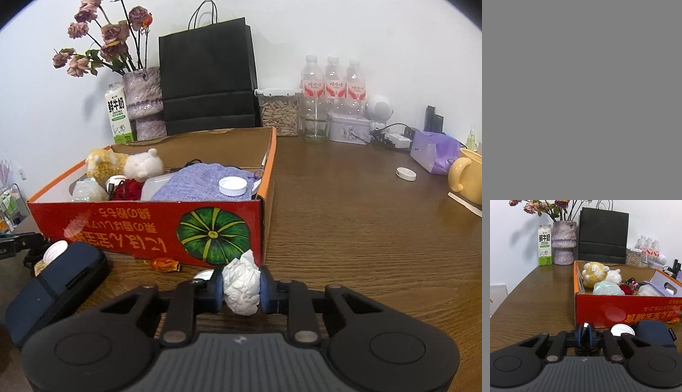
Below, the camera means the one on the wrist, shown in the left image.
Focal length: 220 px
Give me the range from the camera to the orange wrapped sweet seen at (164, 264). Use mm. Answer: It's about 189 millimetres away.
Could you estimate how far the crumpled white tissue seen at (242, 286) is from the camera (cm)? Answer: About 11.8 centimetres from the camera.
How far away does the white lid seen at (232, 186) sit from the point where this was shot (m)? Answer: The white lid seen at (232, 186) sits about 0.237 metres away.
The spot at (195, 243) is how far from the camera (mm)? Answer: Somewhere near 180 millimetres.
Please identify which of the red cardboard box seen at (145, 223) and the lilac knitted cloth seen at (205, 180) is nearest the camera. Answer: That's the red cardboard box.
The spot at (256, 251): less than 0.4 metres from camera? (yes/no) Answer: yes
